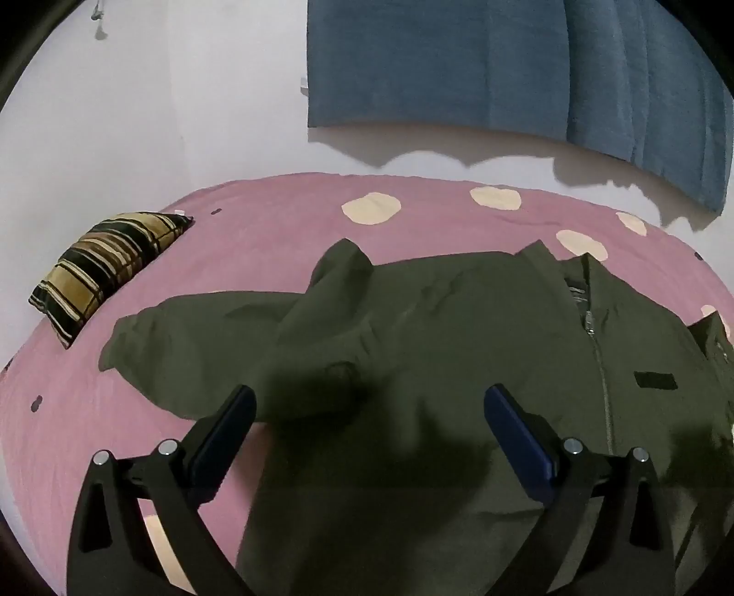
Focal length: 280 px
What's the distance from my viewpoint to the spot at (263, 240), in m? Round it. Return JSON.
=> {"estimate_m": 0.43}
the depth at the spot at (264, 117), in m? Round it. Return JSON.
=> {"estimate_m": 0.70}
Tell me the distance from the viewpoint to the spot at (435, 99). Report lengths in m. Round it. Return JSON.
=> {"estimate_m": 0.52}
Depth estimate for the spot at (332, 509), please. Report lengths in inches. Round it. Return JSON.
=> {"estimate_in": 5}
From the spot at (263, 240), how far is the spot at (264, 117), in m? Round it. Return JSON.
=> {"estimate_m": 0.59}
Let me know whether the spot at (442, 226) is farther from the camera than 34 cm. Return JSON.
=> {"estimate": true}
